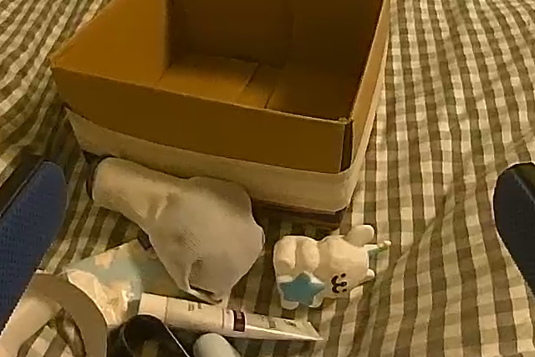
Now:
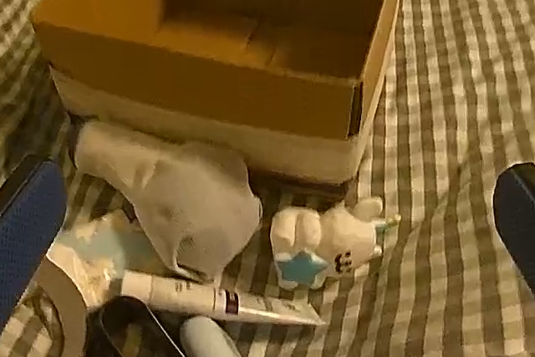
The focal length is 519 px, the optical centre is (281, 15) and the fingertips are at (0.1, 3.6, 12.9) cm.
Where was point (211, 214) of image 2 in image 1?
[218, 240]
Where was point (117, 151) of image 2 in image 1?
[131, 186]
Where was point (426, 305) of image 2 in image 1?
[414, 318]
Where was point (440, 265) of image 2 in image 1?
[427, 283]
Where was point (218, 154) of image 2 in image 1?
[223, 187]
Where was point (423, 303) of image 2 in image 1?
[411, 317]
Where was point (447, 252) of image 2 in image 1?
[432, 272]
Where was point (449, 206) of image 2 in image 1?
[435, 232]
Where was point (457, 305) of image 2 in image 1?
[441, 317]
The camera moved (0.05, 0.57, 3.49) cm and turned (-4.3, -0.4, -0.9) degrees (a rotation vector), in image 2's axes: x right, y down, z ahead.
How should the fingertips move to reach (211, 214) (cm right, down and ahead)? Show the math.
Match in image 1: (218, 240)
Lens distortion: too large to triangulate
Estimated depth: about 25.1 cm
Right of the camera: about -3.6 cm
Down from the camera: about 10.2 cm
Offset = (right, down, depth) - fingertips = (-3.6, 10.2, 25.1) - (0.1, 3.6, 12.9) = (-3.7, 6.6, 12.2) cm
Between the fingers? no
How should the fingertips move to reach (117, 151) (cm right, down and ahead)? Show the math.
Match in image 1: (131, 186)
Lens distortion: large, but it mostly cancels out here
Without the rotation = (131, 186) rotated by (4.3, 0.4, 0.9) degrees = (136, 141)
Disparity in x = 136 - 117 = 19 px
Pixels from centre = 136 - 281 = -145 px
Depth = (focal length * move right - pixels from centre * move ahead) / disparity = (519 * 0.05 - (-145) * 3.49) / 19 = (25.95 - (-506.05)) / 19 = 532 / 19 = 28.0 cm
Right of the camera: about -9.4 cm
Down from the camera: about 7.8 cm
Offset = (right, down, depth) - fingertips = (-9.4, 7.8, 28.0) - (0.1, 3.6, 12.9) = (-9.5, 4.2, 15.1) cm
Between the fingers? no
